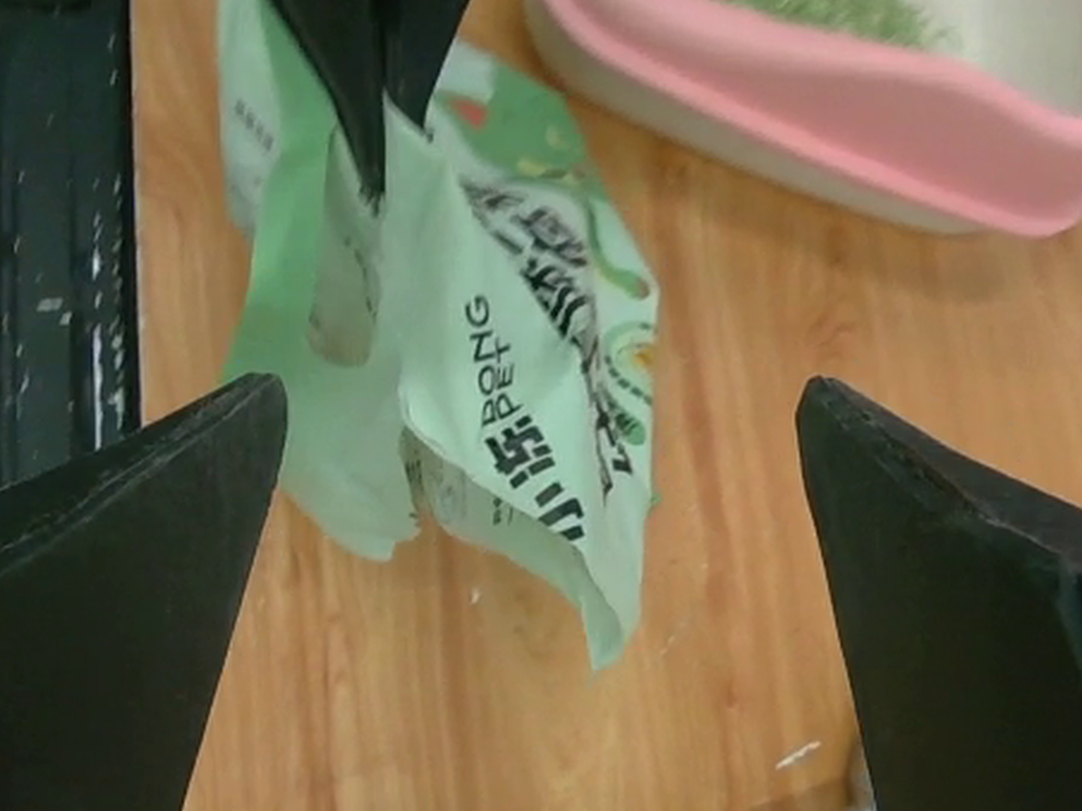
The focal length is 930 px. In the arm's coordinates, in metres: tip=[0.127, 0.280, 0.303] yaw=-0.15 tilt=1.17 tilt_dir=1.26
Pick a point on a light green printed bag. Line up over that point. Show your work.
Light green printed bag: pixel (456, 336)
Going straight down, the gripper lands at: (419, 451)
Gap right in the picture ~ 0.007 m
Gap up in the picture ~ 0.028 m
Picture right, in the arm's axes = (cos(yaw), sin(yaw)) = (cos(-0.15), sin(-0.15)) = (0.989, -0.149)
Picture up, in the arm's axes = (-sin(yaw), cos(yaw)) = (0.149, 0.989)
Move = gap right * picture right + gap up * picture up = 0.007 * (0.989, -0.149) + 0.028 * (0.149, 0.989) = (0.011, 0.027) m
Goal = tip + move = (0.127, 0.280) + (0.011, 0.027) = (0.138, 0.307) m
Length of the move = sqrt(0.011**2 + 0.027**2) = 0.029 m
Lined up already (within 0.02 m)? 0.029 >= 0.02, so no
